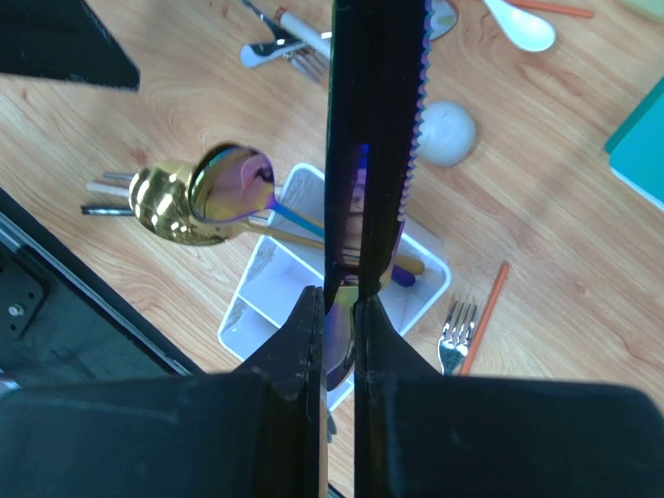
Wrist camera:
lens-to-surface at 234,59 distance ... 14.3 inches
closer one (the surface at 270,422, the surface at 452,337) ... the surface at 270,422
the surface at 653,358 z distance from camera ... 12.4 inches
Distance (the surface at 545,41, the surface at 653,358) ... 9.4 inches
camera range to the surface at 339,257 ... 4.1 inches
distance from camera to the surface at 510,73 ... 12.5 inches
